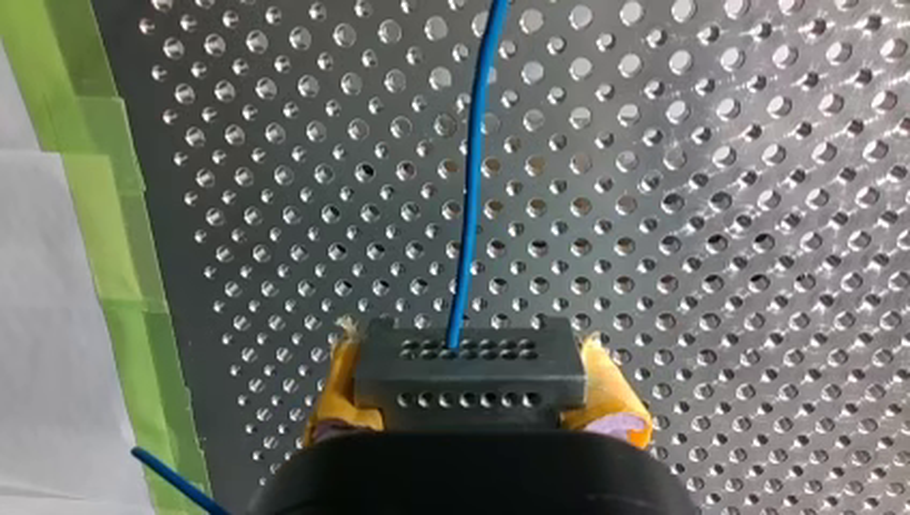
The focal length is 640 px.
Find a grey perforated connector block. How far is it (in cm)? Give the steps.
Position in the image: (496, 385)
Endpoints: (354, 376), (582, 373)
Span in the image = sqrt((582 - 354)^2 + (376 - 373)^2) = 228 px
Physical span ≈ 4.0 cm
Depth = focal length * physical span / span in the image = 640 * 4.0 / 228 = 11.2 cm
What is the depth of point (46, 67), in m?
0.303
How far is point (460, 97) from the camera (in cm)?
28.5
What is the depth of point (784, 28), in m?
0.256
